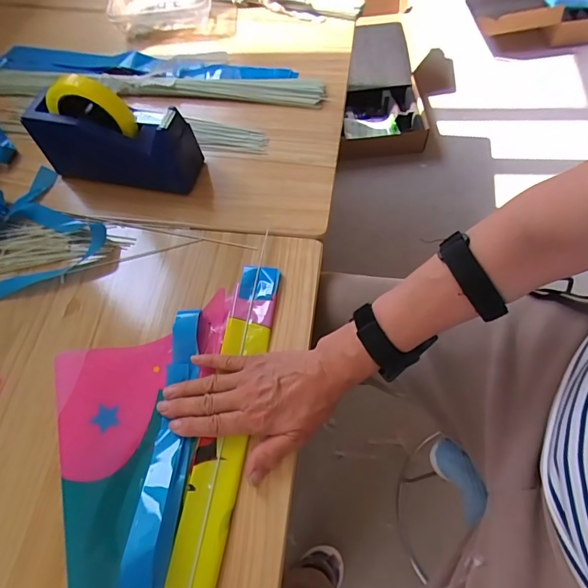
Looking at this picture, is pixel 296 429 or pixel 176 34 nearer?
pixel 296 429

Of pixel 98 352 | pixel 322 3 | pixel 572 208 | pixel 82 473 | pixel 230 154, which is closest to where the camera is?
pixel 572 208

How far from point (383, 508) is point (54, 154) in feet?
2.731

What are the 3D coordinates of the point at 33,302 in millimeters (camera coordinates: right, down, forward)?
(-314, 10, 500)

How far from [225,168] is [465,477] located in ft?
1.612

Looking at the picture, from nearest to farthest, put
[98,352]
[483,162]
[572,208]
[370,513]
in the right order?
[572,208] < [98,352] < [370,513] < [483,162]

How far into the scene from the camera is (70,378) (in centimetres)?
42.9

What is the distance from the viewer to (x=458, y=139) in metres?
1.246

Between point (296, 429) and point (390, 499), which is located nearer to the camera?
point (296, 429)

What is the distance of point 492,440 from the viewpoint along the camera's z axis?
395 mm

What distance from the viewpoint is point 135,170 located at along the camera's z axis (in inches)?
21.37

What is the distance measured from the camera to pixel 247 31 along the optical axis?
0.763m

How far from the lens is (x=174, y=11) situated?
27.50 inches

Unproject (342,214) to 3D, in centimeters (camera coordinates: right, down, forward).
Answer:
(13.4, -22.2, 115.3)

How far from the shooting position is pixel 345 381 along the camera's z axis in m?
0.381

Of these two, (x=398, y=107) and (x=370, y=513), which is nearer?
(x=370, y=513)

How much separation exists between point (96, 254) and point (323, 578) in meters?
0.611

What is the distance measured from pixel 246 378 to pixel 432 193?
3.136ft

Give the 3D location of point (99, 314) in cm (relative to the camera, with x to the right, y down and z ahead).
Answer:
(-22.9, 2.5, 48.8)

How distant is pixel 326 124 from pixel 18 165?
1.504 ft

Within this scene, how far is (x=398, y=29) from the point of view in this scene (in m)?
1.313

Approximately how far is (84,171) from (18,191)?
0.109 metres

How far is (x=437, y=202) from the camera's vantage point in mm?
1172
